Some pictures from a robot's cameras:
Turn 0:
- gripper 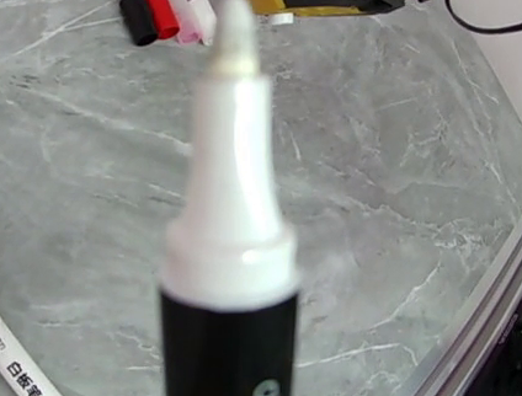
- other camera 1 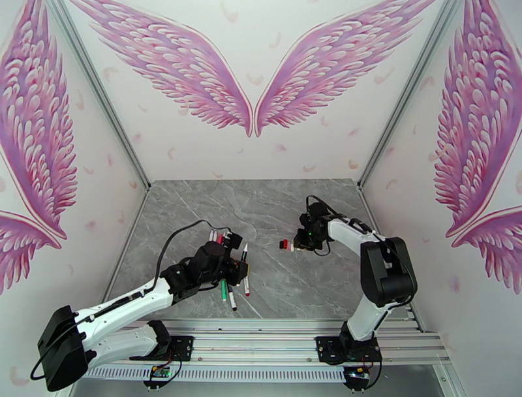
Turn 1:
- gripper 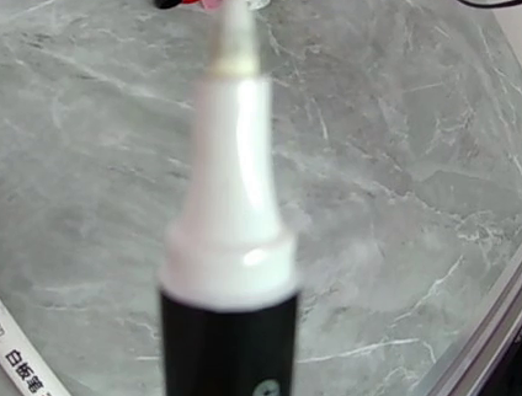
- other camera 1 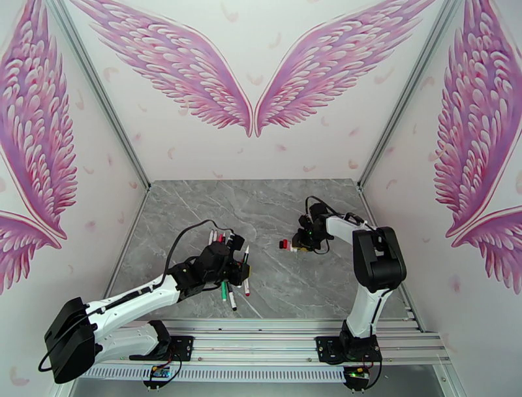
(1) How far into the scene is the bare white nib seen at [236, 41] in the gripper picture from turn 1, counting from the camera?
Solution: about 5.6 centimetres
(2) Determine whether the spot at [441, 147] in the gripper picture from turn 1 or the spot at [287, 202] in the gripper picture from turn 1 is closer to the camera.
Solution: the spot at [287, 202] in the gripper picture from turn 1
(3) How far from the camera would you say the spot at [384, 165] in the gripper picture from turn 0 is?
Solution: about 38.3 centimetres
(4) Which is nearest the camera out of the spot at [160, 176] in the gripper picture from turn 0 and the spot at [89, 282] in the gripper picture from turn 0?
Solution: the spot at [89, 282] in the gripper picture from turn 0
